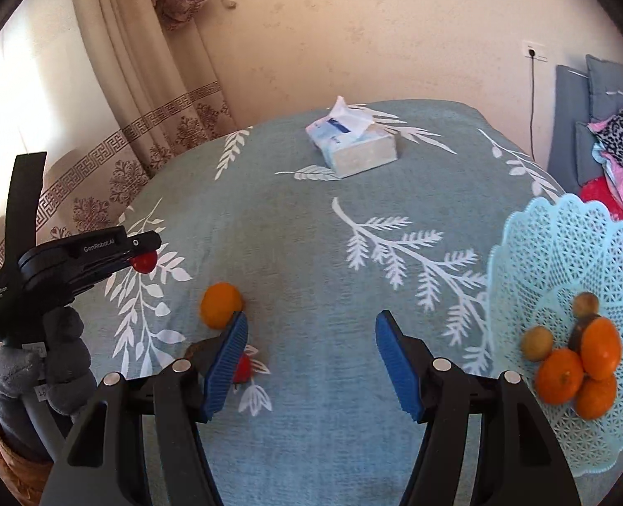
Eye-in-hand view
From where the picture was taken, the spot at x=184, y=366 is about 2.8 inches away.
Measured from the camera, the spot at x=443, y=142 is 12.9 inches away.
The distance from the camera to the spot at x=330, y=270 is 9.0 inches.
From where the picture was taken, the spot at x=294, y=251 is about 10.1 inches away.
